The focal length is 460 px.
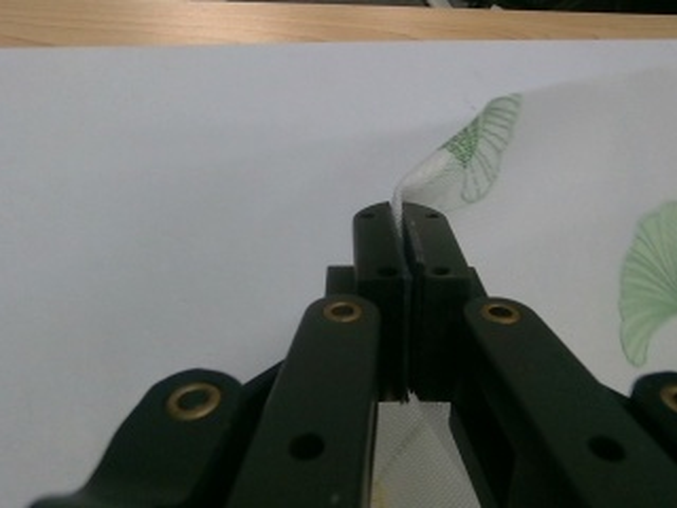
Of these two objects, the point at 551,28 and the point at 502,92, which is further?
the point at 551,28

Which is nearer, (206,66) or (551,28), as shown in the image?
(206,66)

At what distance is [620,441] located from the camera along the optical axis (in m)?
0.049

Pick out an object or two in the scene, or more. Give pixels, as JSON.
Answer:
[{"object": "bag", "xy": [466, 149]}]

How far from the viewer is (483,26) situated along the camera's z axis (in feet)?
0.968

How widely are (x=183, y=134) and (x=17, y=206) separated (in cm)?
6.0

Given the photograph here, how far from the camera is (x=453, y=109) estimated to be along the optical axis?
23.2cm

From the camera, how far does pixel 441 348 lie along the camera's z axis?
8.4cm

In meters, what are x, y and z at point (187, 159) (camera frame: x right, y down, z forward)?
(-0.056, -0.035, 0.175)

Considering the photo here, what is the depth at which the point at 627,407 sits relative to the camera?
6.0 centimetres

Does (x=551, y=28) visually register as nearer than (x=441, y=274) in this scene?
No

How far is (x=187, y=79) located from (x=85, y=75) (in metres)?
0.038

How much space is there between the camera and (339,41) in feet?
0.809

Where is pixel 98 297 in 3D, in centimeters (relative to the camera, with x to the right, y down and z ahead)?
(-7.1, 1.3, 14.0)

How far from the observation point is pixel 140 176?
0.166 meters

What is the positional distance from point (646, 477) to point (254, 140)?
17.1 centimetres

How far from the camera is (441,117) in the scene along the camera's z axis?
0.226m
